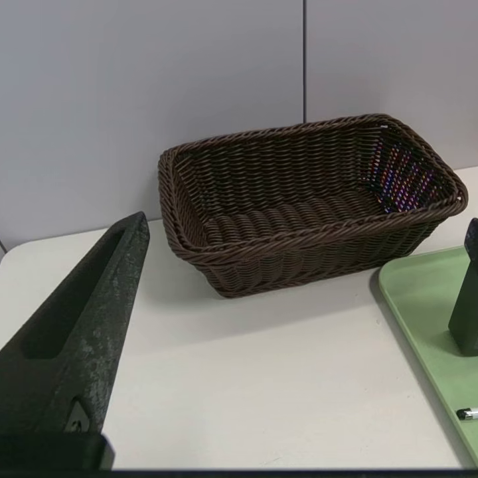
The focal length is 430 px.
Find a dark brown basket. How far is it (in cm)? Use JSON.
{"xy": [307, 201], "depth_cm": 56.8}
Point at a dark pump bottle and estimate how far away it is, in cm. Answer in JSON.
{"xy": [475, 329], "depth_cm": 36.3}
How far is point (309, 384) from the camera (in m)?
0.380
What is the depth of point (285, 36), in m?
0.453
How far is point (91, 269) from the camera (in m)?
0.094
